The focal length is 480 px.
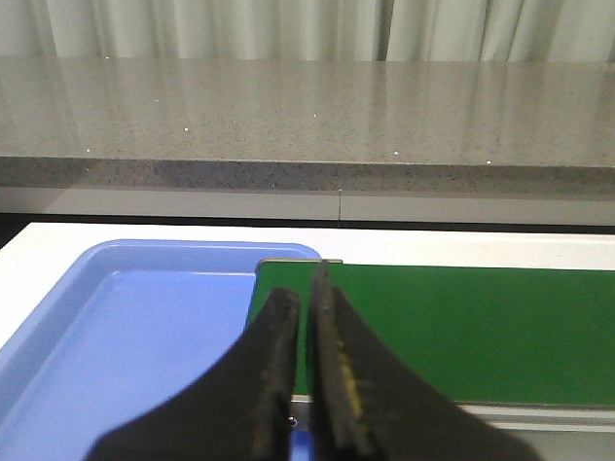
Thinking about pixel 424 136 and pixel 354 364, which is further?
pixel 424 136

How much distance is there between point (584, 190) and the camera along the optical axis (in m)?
0.586

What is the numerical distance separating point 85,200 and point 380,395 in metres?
0.639

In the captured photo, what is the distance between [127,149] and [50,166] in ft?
0.315

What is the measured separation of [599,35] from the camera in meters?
1.043

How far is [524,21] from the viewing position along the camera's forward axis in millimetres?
1029

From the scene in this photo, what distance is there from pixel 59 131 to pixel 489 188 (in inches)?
23.15

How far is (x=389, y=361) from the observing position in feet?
0.266

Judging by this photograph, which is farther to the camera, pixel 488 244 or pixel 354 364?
pixel 488 244

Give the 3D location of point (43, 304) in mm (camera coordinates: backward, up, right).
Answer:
(-441, -67, -240)

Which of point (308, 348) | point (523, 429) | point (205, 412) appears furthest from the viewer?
point (523, 429)

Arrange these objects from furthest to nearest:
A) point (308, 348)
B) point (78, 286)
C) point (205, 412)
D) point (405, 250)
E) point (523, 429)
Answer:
point (405, 250) > point (78, 286) > point (523, 429) > point (308, 348) > point (205, 412)

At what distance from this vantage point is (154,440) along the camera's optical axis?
0.194ft

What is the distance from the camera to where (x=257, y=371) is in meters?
0.077

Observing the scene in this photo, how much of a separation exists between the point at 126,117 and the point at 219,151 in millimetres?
212

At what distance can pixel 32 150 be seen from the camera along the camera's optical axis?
614 millimetres

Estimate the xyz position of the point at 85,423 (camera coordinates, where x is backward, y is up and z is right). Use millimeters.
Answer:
(-372, -146, -169)

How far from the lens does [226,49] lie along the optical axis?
110.8 centimetres

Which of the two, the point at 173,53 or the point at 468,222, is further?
the point at 173,53

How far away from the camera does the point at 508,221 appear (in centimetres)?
61.9

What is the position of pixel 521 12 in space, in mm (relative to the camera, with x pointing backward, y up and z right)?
(-1018, 472, 461)

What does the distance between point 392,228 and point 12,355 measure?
0.439 m

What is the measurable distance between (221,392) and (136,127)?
0.684 metres
